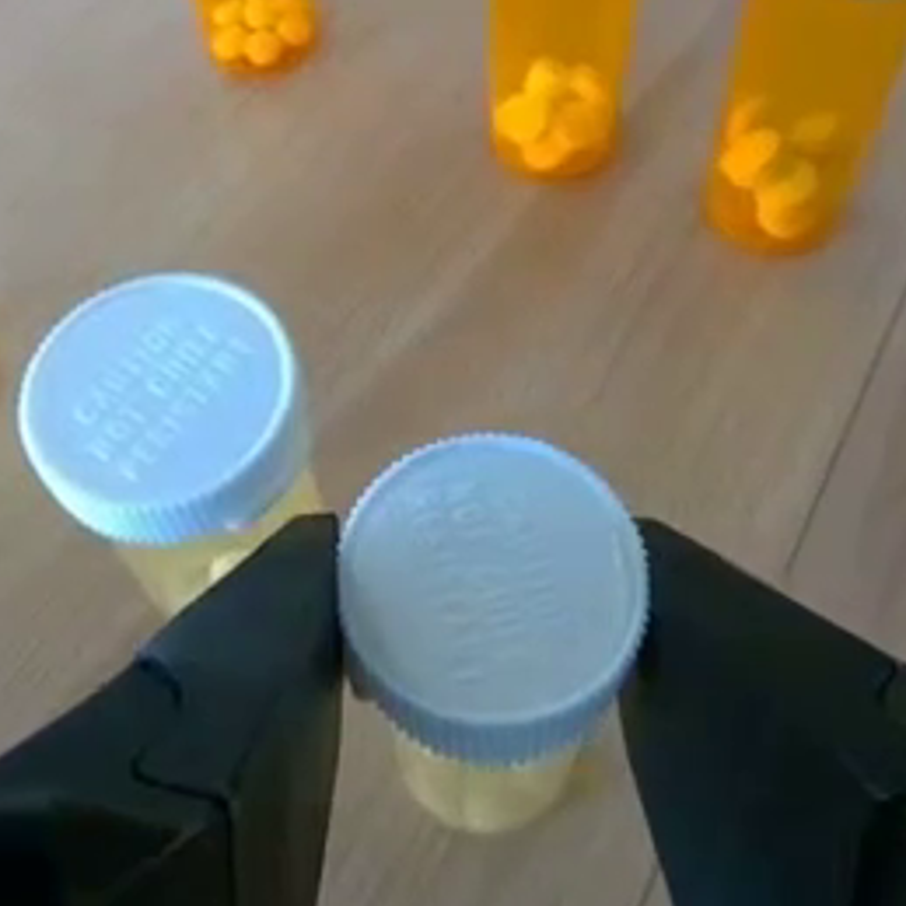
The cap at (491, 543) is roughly 0.024 meters across.
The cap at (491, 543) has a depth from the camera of 0.094 meters.
